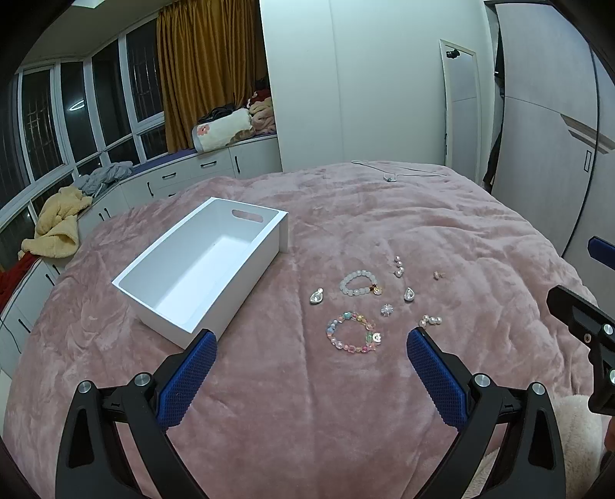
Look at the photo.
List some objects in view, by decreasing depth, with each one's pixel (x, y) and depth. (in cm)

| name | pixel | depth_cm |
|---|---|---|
| white storage box | [196, 276] | 43.4 |
| white bead bracelet | [375, 289] | 40.9 |
| colorful bead bracelet | [373, 338] | 33.6 |

